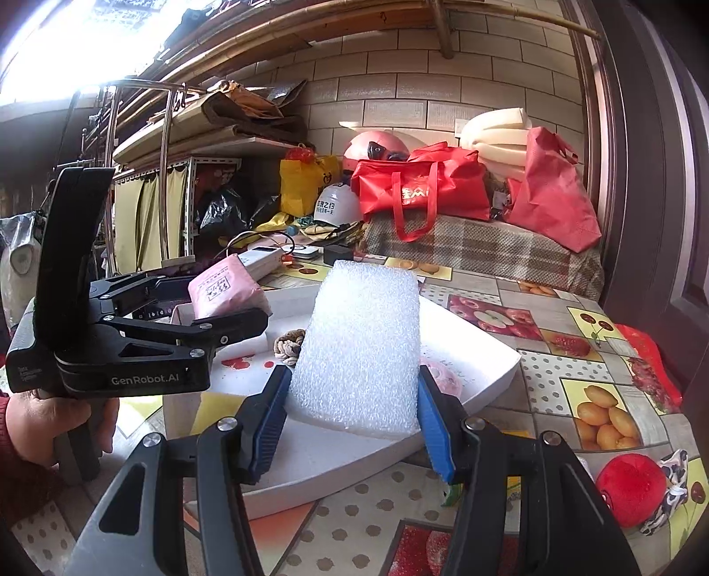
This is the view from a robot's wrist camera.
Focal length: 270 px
The straight-line distance between the point at (435, 207) and the white foam block at pixel (361, 345) is 629 mm.
The straight-line distance between the point at (461, 415) and the point at (244, 167) is 1368 mm.
The straight-line distance between the point at (249, 389) and the point at (132, 268) is 1590 mm.
The straight-line distance between the point at (445, 486) and the point at (381, 192) is 726 mm.
Ranking the white foam block at pixel (361, 345) and the point at (244, 167) by depth, the farther comes out as the point at (244, 167).
The point at (435, 207) appears at a camera distance of 651 mm.
The depth of the point at (381, 192) is 729 mm.
From the camera's viewpoint, the closer of the point at (249, 389) and the point at (132, 268) is the point at (249, 389).
